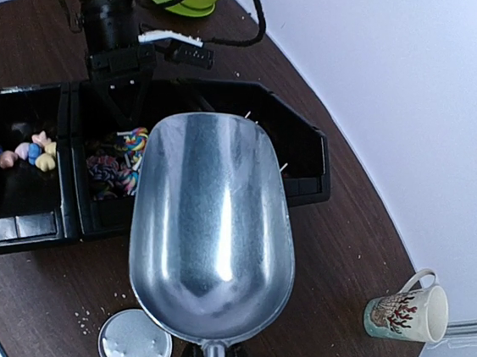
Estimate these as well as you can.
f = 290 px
To stop the patterned mug from being pushed sideways into the round metal lid, which side of the patterned mug should a stopper go on, right or left, as the camera sees it?
Left.
To have a horizontal scan of the image reach the round metal lid before the patterned mug, should it begin at the right or left edge?
Left.
